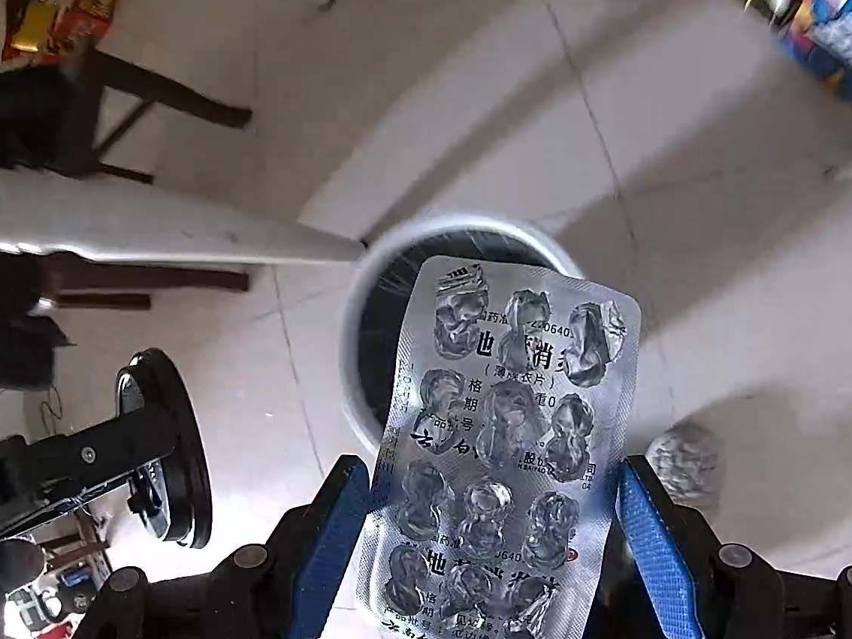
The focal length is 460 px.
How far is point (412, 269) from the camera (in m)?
0.45
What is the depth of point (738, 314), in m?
0.56
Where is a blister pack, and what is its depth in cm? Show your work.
Pixel: (500, 456)
Opposite edges: (382, 440), (615, 485)
Apparent span = sqrt((615 - 382)^2 + (485 - 440)^2) = 237 px
Actual span: about 5.7 cm
Depth = focal length * actual span / apparent span = 460 * 5.7 / 237 = 11.1 cm
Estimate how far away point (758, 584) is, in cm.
6.2
